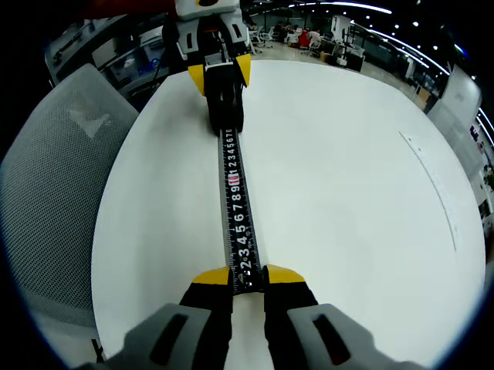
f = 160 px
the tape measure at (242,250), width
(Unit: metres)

0.023 m

